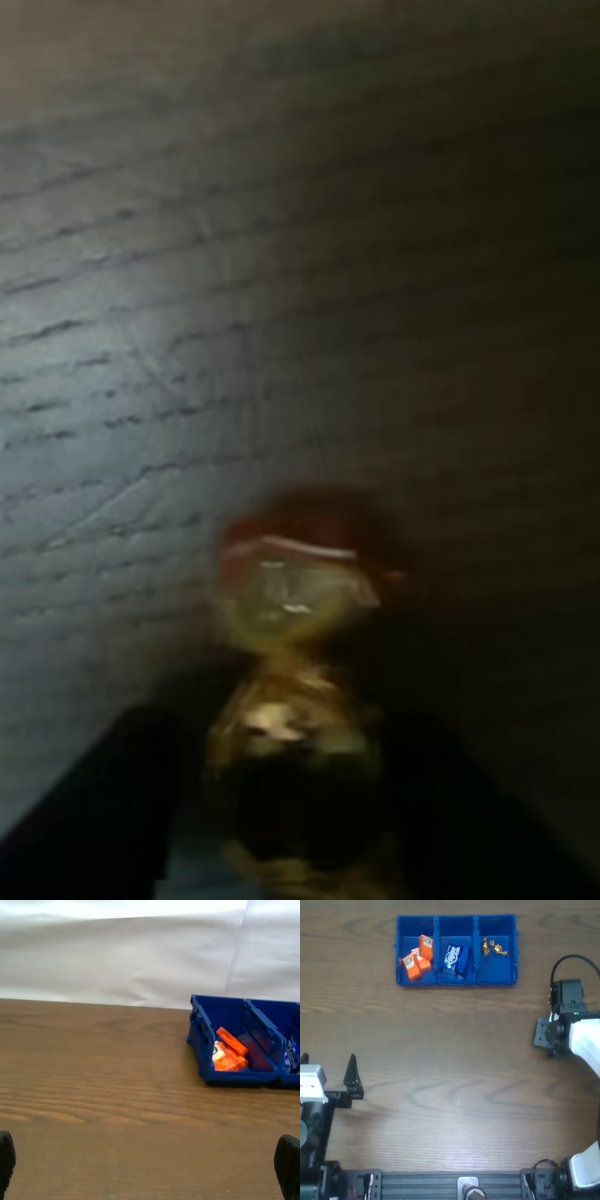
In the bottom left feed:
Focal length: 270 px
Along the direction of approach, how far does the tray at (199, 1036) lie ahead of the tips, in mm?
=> 314 mm
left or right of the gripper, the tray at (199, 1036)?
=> right
